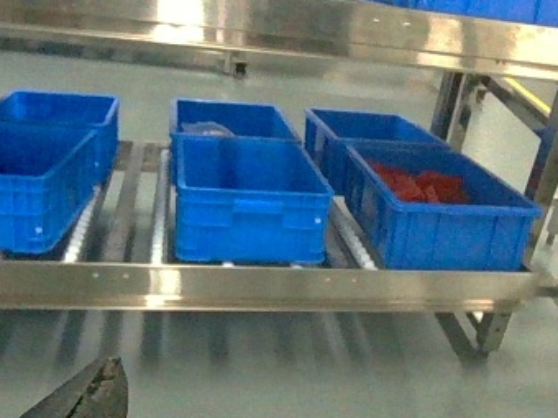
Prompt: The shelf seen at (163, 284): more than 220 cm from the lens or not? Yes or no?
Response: No.

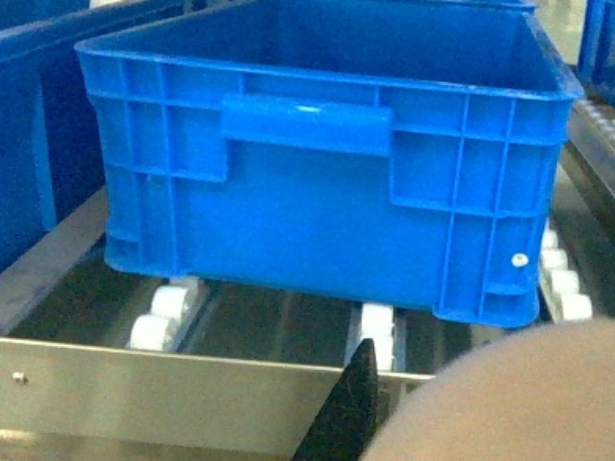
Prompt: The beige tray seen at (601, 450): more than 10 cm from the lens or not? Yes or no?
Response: No.

